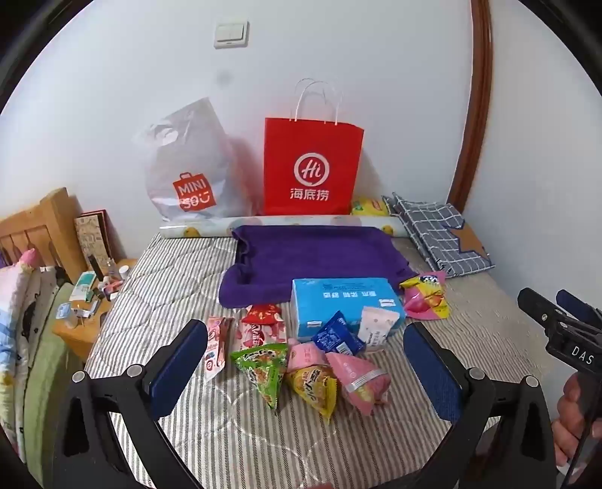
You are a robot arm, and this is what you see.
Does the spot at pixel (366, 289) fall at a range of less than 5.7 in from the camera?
Nope
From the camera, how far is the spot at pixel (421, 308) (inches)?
Roughly 14.1 in
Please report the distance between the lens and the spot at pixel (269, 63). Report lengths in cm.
Roughly 43.9 cm
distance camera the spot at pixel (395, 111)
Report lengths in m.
Roughly 0.557 m
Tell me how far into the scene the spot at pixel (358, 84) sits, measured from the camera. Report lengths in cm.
Roughly 50.0 cm
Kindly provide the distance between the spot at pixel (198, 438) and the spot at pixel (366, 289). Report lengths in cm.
Roughly 30.3 cm
